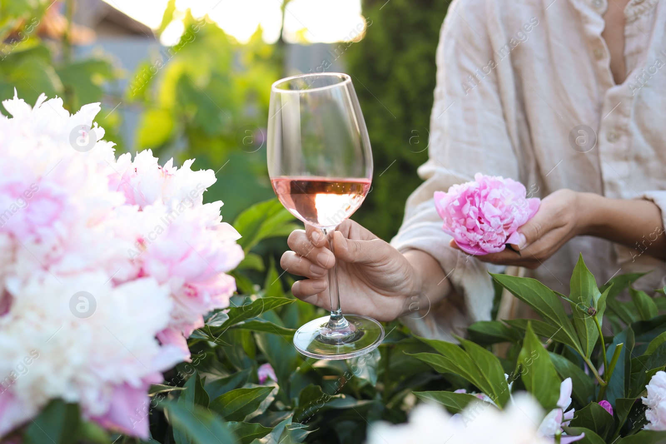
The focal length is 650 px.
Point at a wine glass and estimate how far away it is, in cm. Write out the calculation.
Location: (323, 188)
Opposite edges: (311, 74), (341, 358)
Apparent span = √((341 - 311)² + (358 - 74)²) = 286 px
Actual span ≈ 22.6 cm
Distance from the camera = focal length × actual span / apparent span = 650 × 22.6 / 286 = 51.4 cm
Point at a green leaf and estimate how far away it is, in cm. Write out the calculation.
Location: (469, 367)
Opposite edges: (417, 337), (508, 389)
Apparent span = √((508 - 417)² + (389 - 337)²) = 105 px
Actual span ≈ 6.7 cm
Distance from the camera = focal length × actual span / apparent span = 650 × 6.7 / 105 = 41.5 cm
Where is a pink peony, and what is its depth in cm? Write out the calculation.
Location: (485, 213)
Opposite edges: (439, 216), (538, 207)
Apparent span = √((538 - 439)² + (216 - 207)²) = 99 px
Actual span ≈ 8.7 cm
Distance from the camera = focal length × actual span / apparent span = 650 × 8.7 / 99 = 57.1 cm
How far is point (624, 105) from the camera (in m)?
0.693
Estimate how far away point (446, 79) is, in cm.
76.4
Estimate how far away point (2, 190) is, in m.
0.326
